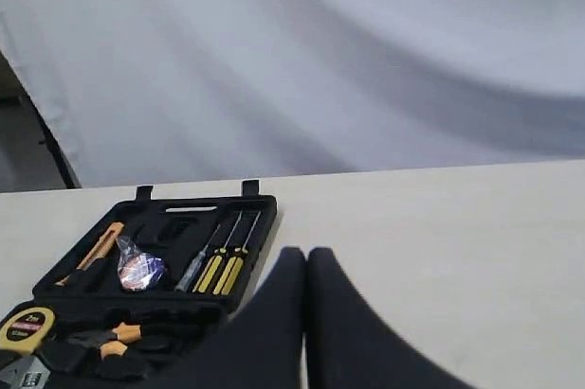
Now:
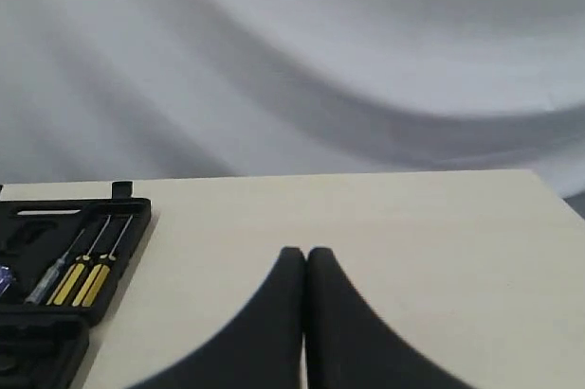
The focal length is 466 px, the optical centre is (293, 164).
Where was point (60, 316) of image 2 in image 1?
[203, 303]
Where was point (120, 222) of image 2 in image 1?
[250, 218]
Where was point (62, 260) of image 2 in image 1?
[203, 253]
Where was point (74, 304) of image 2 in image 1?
[215, 292]
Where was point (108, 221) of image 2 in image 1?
[240, 217]
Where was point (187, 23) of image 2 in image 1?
[303, 25]
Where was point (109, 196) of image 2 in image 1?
[240, 193]
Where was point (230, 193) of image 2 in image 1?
[349, 189]
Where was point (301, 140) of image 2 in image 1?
[420, 132]
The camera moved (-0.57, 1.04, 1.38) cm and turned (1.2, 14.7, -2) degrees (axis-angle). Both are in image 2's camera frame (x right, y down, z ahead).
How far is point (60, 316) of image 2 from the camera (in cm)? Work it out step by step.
Match in image 1: (203, 303)
Lens distortion: small
Corrected for the turn = (203, 303) rotated by (-1.2, -14.7, 2) degrees = (63, 321)
Disparity in y = 321 - 316 = 5 px, too small to triangulate
Estimated depth: about 46.3 cm
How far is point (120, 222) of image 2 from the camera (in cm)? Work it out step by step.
Match in image 1: (250, 218)
Lens distortion: small
Corrected for the turn = (250, 218) rotated by (-1.2, -14.7, 2) degrees = (121, 228)
Disparity in y = 228 - 222 = 6 px, too small to triangulate
Estimated depth: about 63.3 cm
